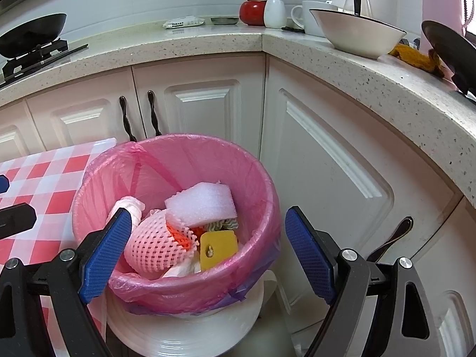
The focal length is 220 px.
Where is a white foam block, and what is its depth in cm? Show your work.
Position in the image: (201, 204)
Edges: (195, 184), (204, 225)
Span in pixels = √((204 - 195)² + (225 - 184)²) = 42 px
Real span ≈ 5.6 cm
Depth = focal length × real span / span in pixels = 220 × 5.6 / 42 = 29.3 cm
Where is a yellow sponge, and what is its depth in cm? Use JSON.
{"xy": [218, 248], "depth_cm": 27.5}
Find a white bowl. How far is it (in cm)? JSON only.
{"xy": [355, 31], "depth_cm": 18.4}
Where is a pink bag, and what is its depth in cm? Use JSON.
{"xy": [253, 181], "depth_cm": 27.0}
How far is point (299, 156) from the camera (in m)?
0.38
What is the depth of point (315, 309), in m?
0.33
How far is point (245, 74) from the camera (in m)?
0.46
